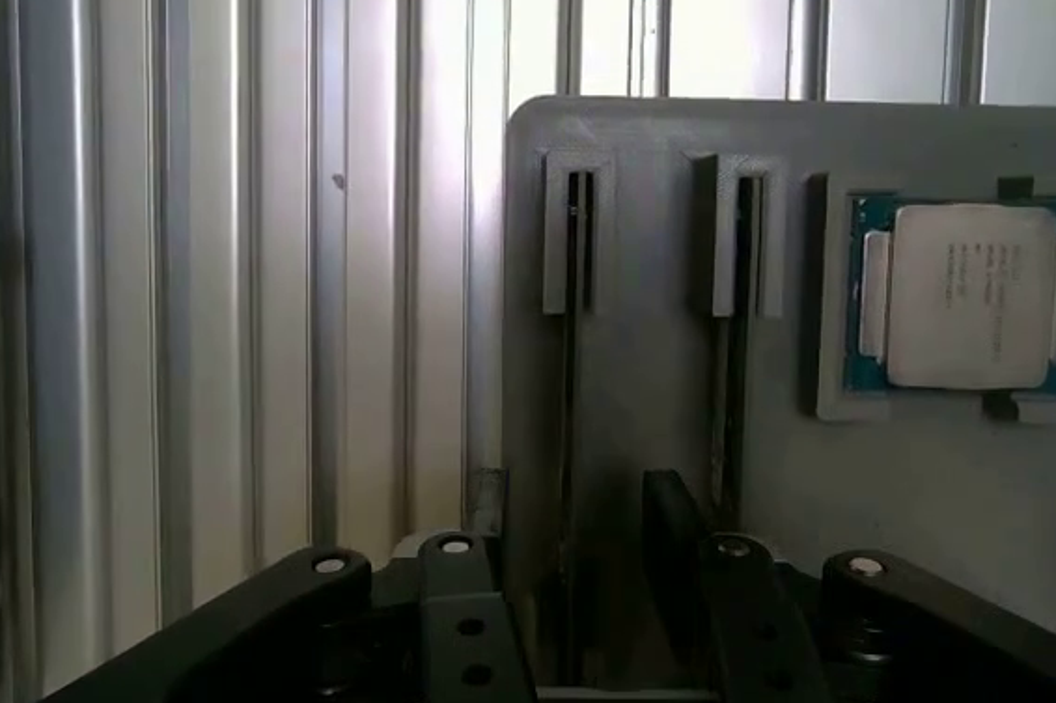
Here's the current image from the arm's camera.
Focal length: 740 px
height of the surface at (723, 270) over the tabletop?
It's 3.0 cm up.
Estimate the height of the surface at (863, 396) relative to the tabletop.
Its height is 1.9 cm.
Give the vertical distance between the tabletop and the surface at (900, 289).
It's 2.2 cm up.
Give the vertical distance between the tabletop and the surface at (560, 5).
Its height is 0.0 cm.
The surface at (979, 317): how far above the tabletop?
It's 2.3 cm up.
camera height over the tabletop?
It's 18.8 cm up.
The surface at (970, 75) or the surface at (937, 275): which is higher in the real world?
The surface at (937, 275) is higher.
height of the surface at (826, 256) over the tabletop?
Its height is 1.9 cm.
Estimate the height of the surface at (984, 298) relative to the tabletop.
Its height is 2.3 cm.
